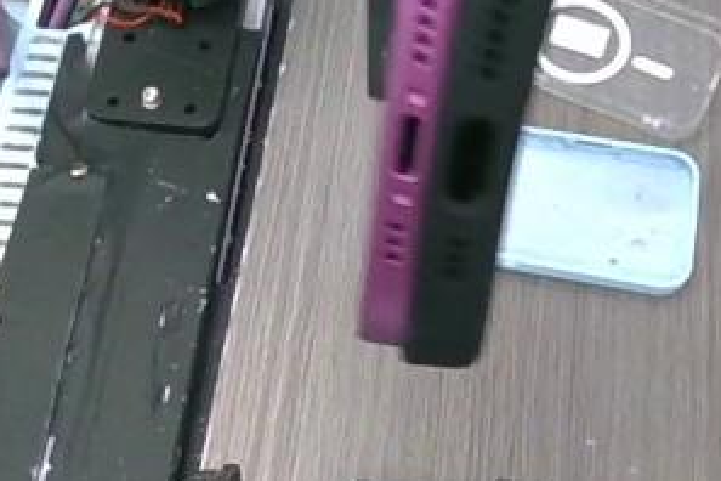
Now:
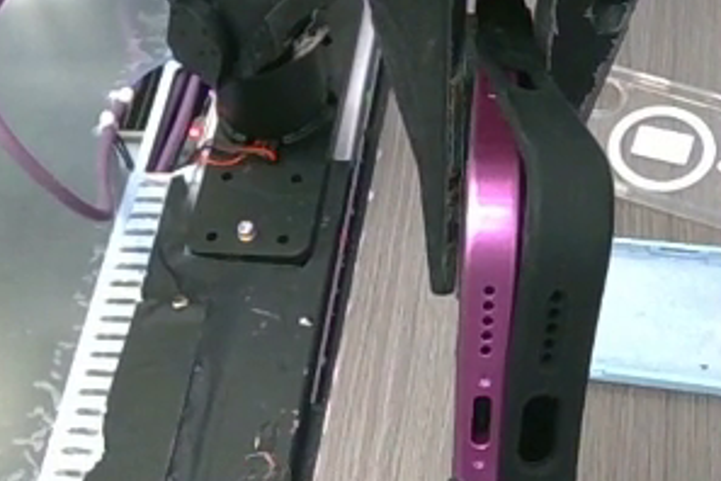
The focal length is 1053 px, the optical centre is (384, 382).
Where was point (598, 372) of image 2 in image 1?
[512, 261]
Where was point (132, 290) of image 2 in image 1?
[25, 154]
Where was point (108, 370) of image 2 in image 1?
[0, 239]
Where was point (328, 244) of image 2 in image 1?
[237, 117]
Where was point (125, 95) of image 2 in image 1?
out of view
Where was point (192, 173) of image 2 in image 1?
[91, 32]
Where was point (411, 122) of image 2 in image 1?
moved
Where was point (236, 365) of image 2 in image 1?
[140, 239]
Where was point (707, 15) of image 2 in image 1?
out of view
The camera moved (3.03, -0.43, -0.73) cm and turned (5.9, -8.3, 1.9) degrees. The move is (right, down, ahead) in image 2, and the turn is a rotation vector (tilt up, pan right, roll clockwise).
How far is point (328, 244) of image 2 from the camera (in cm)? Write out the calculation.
In image 1: (237, 117)
Lens distortion: small
Corrected for the turn = (237, 117) rotated by (-5.9, 8.3, -1.9) degrees = (385, 234)
Shift in x = 385 - 328 = 57 px
Pixels from centre = 385 - 384 = 1 px
Depth = (focal length * move right - pixels from centre * move ahead) / shift = (1053 * 3.03 - 1 * (-0.73)) / 57 = (3190.59 - (-0.73)) / 57 = 3191.32 / 57 = 56.0 cm
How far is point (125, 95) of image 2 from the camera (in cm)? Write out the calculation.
In image 1: out of view, so can't triangulate
Estimated depth: about 62.9 cm
